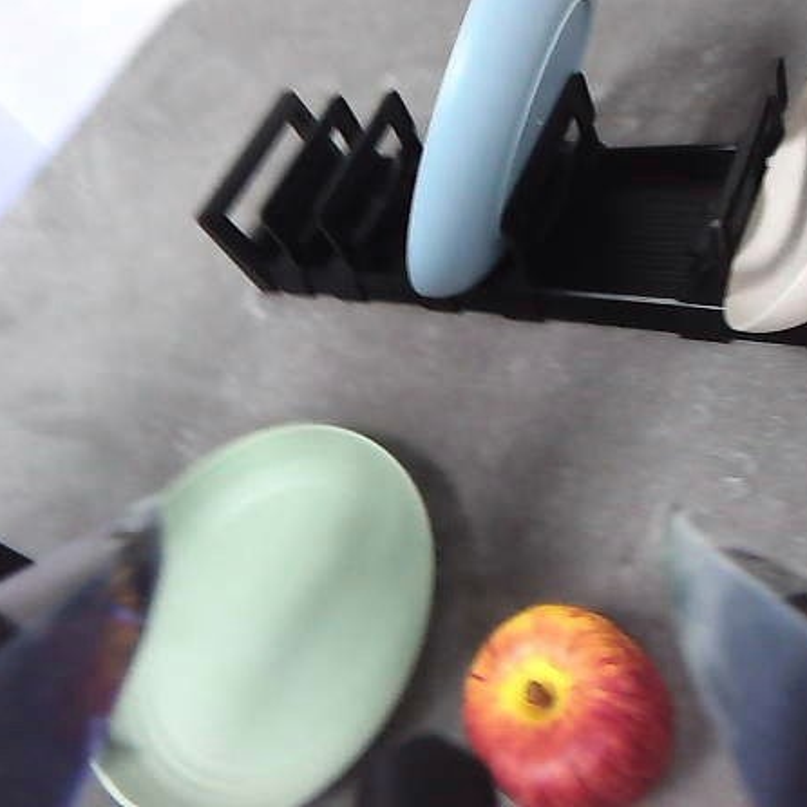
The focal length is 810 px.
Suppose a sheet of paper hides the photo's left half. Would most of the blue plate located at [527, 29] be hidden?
no
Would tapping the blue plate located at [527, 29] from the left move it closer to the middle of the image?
no
